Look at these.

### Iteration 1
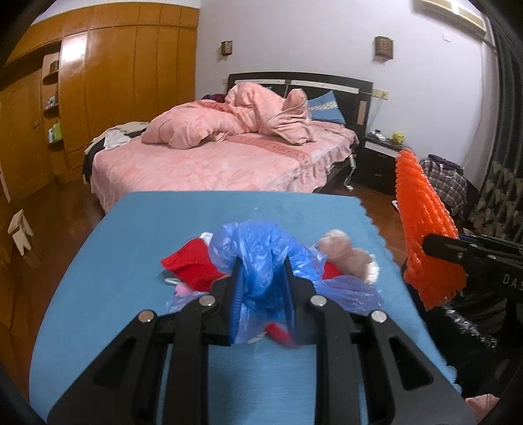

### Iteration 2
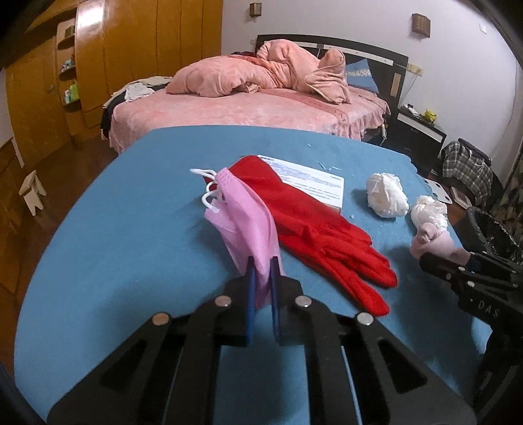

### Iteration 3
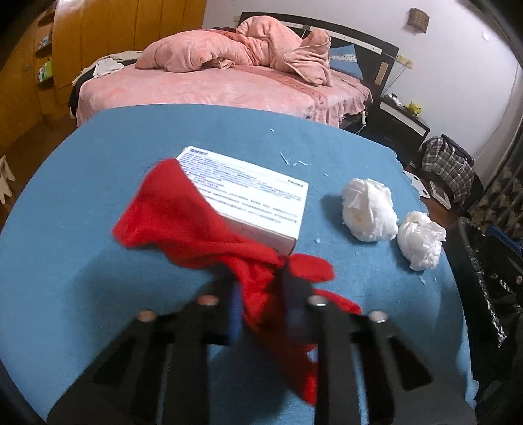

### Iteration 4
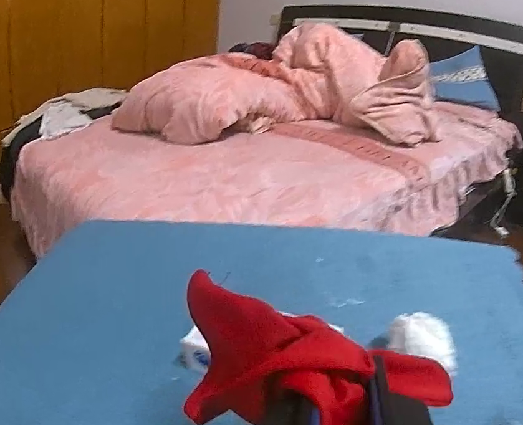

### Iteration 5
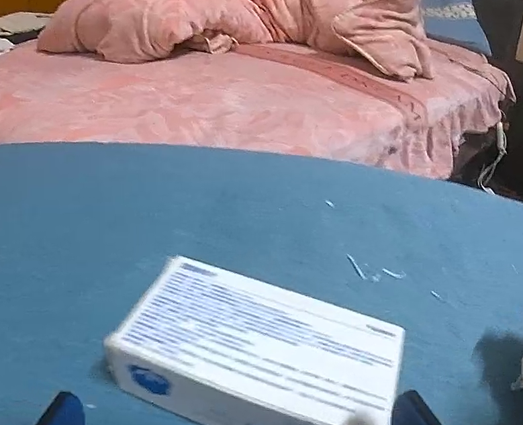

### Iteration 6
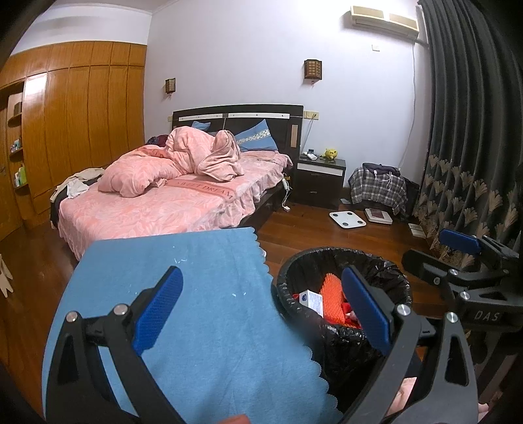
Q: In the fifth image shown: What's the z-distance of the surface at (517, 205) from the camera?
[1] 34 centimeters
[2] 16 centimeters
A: 1
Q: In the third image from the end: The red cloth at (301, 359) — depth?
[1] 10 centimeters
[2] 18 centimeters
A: 1
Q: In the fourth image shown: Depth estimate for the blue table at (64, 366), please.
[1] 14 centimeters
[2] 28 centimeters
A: 2
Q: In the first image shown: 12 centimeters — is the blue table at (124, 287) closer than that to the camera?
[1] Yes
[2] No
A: 2
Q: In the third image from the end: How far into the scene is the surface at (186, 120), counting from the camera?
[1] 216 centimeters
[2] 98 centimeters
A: 2
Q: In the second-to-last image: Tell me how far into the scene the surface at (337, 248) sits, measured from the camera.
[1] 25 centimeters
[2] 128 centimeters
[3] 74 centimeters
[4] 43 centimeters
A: 1
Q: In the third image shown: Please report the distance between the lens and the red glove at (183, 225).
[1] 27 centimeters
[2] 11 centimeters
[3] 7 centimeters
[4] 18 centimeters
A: 2
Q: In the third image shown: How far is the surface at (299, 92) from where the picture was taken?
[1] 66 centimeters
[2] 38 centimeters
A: 1
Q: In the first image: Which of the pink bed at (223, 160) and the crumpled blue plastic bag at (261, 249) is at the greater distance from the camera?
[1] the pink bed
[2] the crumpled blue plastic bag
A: 1
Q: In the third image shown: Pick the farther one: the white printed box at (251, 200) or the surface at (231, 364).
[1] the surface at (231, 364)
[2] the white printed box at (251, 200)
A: 2
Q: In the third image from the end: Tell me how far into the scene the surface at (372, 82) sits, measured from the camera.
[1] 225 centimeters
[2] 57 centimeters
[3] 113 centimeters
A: 3
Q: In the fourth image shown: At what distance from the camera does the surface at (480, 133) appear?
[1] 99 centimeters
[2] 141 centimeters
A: 2
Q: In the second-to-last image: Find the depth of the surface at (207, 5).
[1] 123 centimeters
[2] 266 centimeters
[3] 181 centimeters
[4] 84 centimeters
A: 4
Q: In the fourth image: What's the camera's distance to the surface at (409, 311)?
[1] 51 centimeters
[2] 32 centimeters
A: 2
